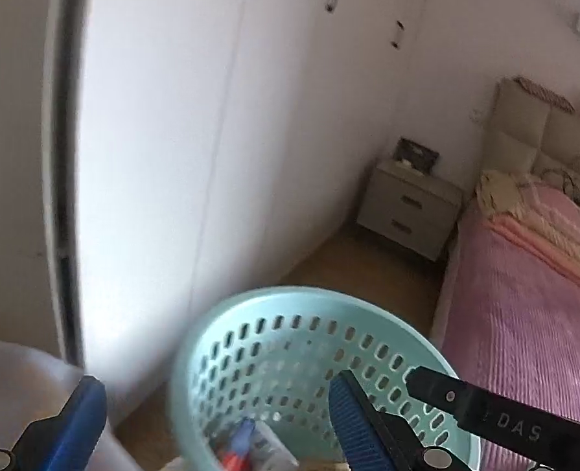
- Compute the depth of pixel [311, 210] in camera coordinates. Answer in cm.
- 152.9 centimetres
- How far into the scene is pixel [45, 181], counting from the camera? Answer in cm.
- 45.5 centimetres
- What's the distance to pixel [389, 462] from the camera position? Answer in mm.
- 75 millimetres
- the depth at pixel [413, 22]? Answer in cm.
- 178.5 centimetres
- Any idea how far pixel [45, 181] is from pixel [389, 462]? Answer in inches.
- 20.8 inches
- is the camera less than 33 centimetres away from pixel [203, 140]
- no
